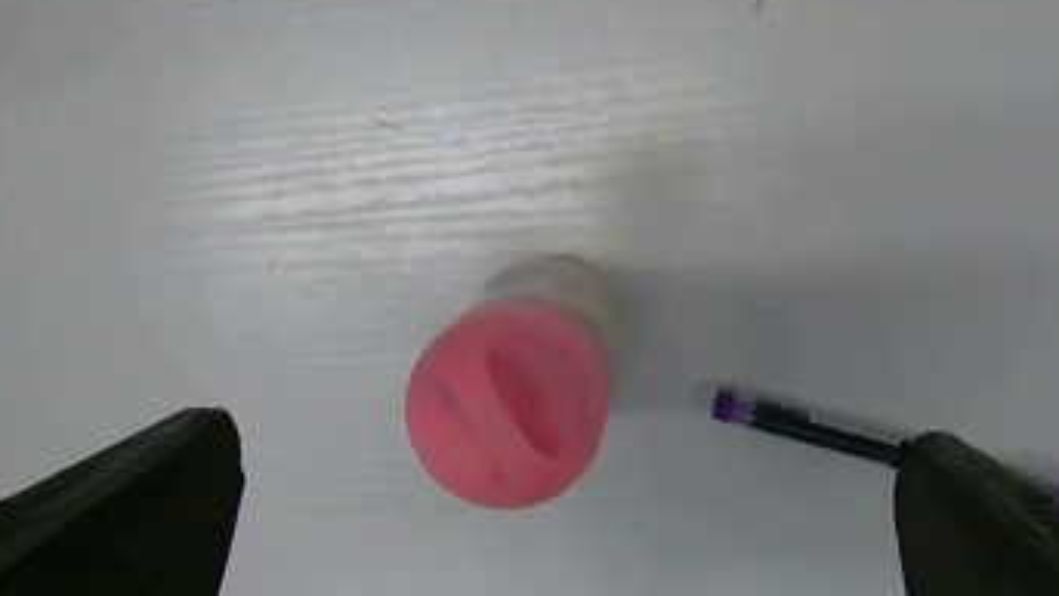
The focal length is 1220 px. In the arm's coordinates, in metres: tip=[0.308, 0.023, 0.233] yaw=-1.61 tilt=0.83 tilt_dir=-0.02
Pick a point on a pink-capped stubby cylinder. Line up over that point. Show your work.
Pink-capped stubby cylinder: pixel (507, 399)
Where the gripper would land: (592, 361)
Gap right in the picture: about -0.017 m
Gap up in the picture: about -0.007 m
Picture right, in the arm's axes = (cos(yaw), sin(yaw)) = (cos(-1.61), sin(-1.61)) = (-0.039, -0.999)
Picture up, in the arm's axes = (-sin(yaw), cos(yaw)) = (0.999, -0.039)
Move = gap right * picture right + gap up * picture up = -0.017 * (-0.039, -0.999) + (-0.007) * (0.999, -0.039) = (-0.006, 0.017) m
New position = tip + move = (0.308, 0.023) + (-0.006, 0.017) = (0.302, 0.040) m
Length of the move = sqrt((-0.006)^2 + 0.017^2) = 0.018 m
Lined up before the move (within 0.02 m)? 0.018 < 0.02, so yes
